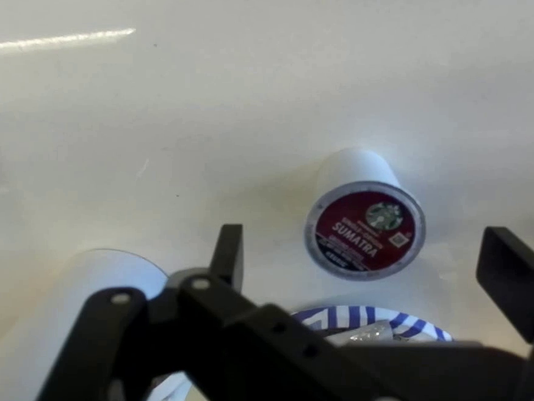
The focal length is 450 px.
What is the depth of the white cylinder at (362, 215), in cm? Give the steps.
Real span ≈ 4.5 cm
Edges: (314, 203), (424, 231)
Span in pixels = √((424 − 314)² + (231 − 203)²) = 114 px
Distance from the camera = focal length × real span ÷ span in pixels = 450 × 4.5 ÷ 114 = 17.8 cm
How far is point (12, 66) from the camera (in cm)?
20.4
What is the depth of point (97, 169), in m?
0.227
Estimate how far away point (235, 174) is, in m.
0.223
